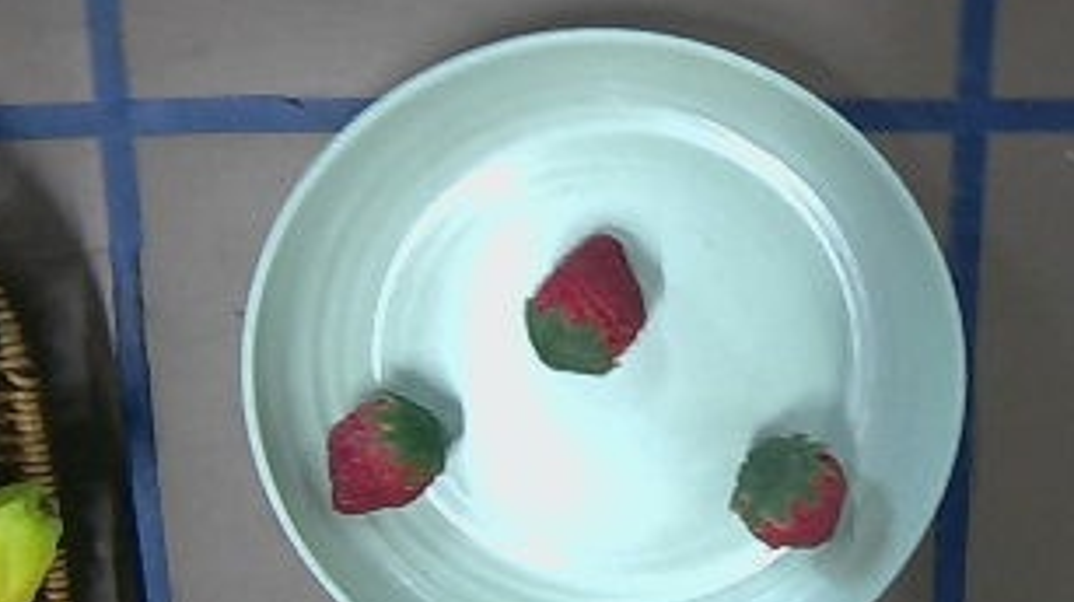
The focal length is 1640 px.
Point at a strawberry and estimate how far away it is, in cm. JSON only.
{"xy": [585, 309], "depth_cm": 43.5}
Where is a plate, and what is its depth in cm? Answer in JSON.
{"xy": [578, 572], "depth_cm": 48.1}
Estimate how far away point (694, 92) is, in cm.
44.0
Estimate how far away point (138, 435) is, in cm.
47.6
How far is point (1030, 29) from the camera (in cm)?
45.0
